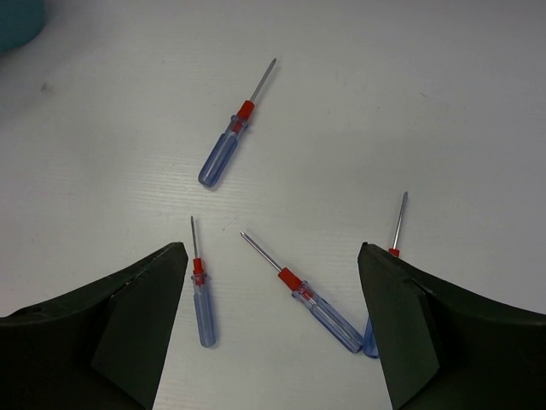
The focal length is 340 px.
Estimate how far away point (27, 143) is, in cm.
37.4
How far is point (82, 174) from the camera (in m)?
0.364
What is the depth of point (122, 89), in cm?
38.3
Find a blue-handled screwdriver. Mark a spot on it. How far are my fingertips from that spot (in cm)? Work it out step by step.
Where the fingertips would meet: at (270, 250), depth ≈ 14.9 cm
Blue-handled screwdriver: at (201, 290), depth ≈ 32.5 cm
Ahead = object depth − fingertip depth = 32.5 − 14.9 = 17.6 cm
Right of the fingertips ≈ -6.6 cm
Down from the fingertips ≈ 6.3 cm
Distance = √(ahead² + right² + down²) = √(17.6² + (-6.6)² + 6.3²) = 19.8 cm
